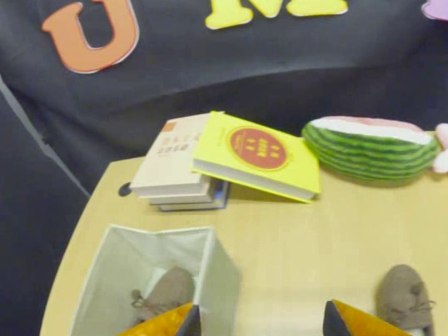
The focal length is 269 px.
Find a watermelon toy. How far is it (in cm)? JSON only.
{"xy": [370, 147], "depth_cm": 47.8}
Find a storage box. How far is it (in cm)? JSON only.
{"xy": [119, 270], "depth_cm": 39.3}
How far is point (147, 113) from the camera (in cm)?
72.2
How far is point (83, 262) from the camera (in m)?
0.539
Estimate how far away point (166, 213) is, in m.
0.625
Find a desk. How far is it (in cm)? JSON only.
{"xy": [302, 245], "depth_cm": 49.8}
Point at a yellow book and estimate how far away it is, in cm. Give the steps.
Position in the image: (259, 155)
Edges: (200, 138), (319, 177)
Span in pixels = √((319 − 200)² + (177 − 138)²) = 125 px
Physical span ≈ 26.4 cm
Distance from the camera = focal length × physical span / span in pixels = 269 × 26.4 / 125 = 56.8 cm
